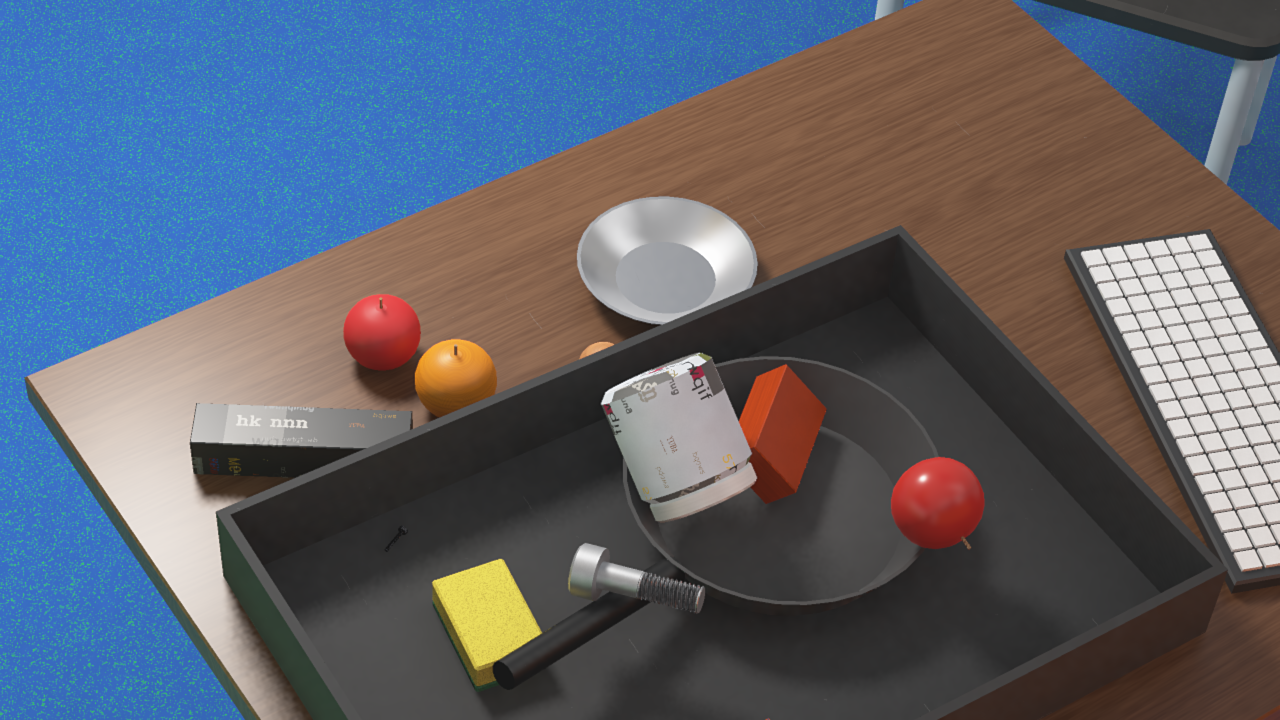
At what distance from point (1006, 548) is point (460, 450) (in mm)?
416

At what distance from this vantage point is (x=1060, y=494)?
1.93 meters

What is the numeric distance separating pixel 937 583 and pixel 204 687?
36.39 inches

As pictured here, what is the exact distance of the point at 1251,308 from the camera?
2.06 metres

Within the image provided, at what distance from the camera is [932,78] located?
2255 millimetres

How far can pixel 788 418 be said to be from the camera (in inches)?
74.83

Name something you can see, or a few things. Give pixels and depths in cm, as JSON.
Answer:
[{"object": "plate", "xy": [664, 258], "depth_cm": 207.8}, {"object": "sponge", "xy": [483, 618], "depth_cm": 178.6}]

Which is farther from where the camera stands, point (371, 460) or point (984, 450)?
point (984, 450)

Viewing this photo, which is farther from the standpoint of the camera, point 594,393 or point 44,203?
point 44,203

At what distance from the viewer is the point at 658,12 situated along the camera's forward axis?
3239mm

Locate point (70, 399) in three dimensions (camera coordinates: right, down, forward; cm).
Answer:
(-44.0, 3.1, 194.8)

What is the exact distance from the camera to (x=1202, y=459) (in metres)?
1.94

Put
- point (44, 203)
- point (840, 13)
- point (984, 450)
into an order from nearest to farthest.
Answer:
point (984, 450)
point (44, 203)
point (840, 13)

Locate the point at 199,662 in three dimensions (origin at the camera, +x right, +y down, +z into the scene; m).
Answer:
(-0.441, 0.303, 2.520)

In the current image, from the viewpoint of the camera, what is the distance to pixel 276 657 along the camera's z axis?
1.79 meters

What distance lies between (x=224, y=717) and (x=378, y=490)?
701 mm

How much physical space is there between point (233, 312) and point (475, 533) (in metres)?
0.30

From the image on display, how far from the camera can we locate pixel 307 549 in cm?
185.7
